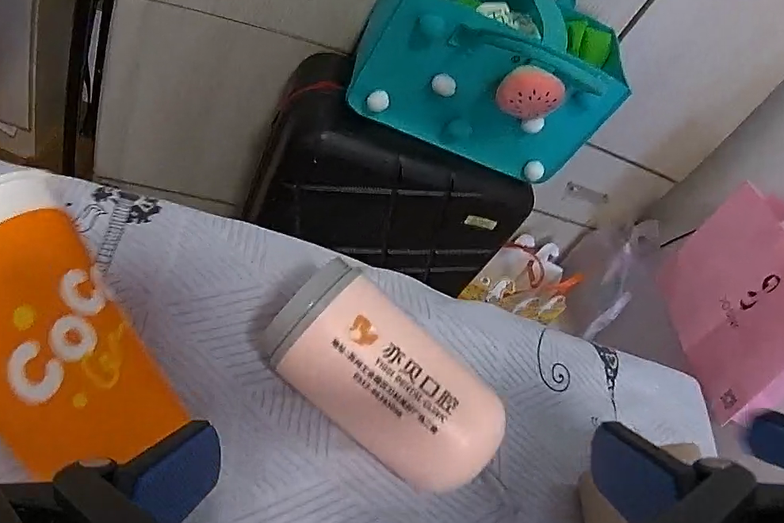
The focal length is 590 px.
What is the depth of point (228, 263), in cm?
30.5
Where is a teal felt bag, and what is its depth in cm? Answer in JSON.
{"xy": [488, 61], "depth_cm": 61.2}
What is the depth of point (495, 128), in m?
0.703
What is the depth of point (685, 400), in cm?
43.5
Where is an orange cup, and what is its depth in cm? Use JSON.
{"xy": [38, 339], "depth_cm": 17.0}
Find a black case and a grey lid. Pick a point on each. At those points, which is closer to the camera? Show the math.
Black case: pixel (387, 204), depth ≈ 75.9 cm
Grey lid: pixel (310, 310), depth ≈ 25.2 cm
Depths: 25.2 < 75.9
Closer to the camera: grey lid
